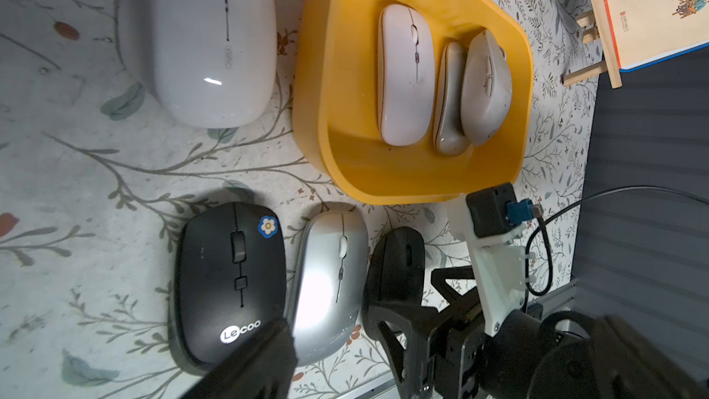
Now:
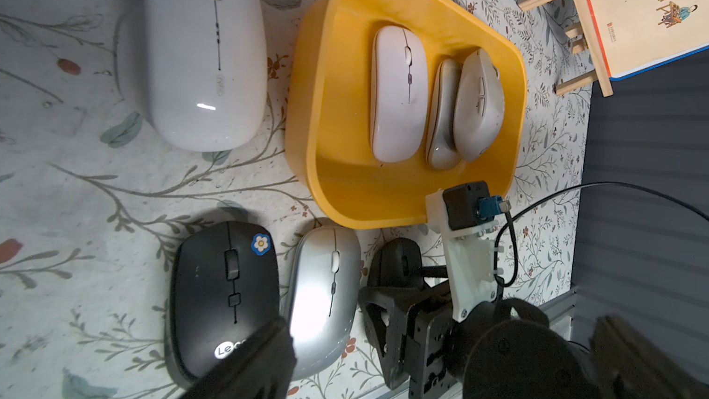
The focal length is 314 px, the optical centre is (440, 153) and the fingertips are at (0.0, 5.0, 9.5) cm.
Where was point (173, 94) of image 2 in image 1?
[178, 65]
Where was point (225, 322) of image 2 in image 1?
[231, 306]
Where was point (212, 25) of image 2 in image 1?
out of view
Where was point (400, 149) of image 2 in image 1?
[408, 132]
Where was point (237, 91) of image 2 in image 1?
[245, 65]
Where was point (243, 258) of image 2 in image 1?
[250, 240]
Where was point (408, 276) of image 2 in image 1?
[411, 267]
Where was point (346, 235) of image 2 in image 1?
[354, 220]
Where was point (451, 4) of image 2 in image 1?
out of view
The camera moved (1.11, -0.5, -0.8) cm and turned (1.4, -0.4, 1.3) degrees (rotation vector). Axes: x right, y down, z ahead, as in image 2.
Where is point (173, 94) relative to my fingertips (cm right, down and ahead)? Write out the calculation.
Same point in image 1: (178, 65)
Lens distortion: small, but non-square pixels can throw off triangulation
Depth by eye ≈ 16.0 cm
Right of the camera ≈ -13.6 cm
Down from the camera ≈ -2.8 cm
Offset = (right, down, depth) − fingertips = (-13.6, -2.8, 16.0) − (0.0, 5.0, 9.5) = (-13.6, -7.8, 6.5) cm
Is that point where the fingertips would close? no
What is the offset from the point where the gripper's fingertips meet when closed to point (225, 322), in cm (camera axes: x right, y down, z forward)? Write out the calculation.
Same point in image 1: (231, 306)
Lens distortion: small
With the camera's turn undone = (231, 306) rotated by (-1.4, 0.4, -1.3) degrees = (235, 320)
Shift in x = 235 − 225 = 10 px
Pixels from centre = 235 − 440 = -205 px
Depth = (focal length × move right − pixels from centre × move ahead) / shift = (314 × 1.11 − (-205) × (-0.8)) / 10 = (348.54 − 164) / 10 = 184.54 / 10 = 18.5 cm
Right of the camera ≈ -12.7 cm
Down from the camera ≈ 9.3 cm
Offset = (right, down, depth) − fingertips = (-12.7, 9.3, 18.5) − (0.0, 5.0, 9.5) = (-12.7, 4.3, 9.0) cm
Is that point where the fingertips would close? no
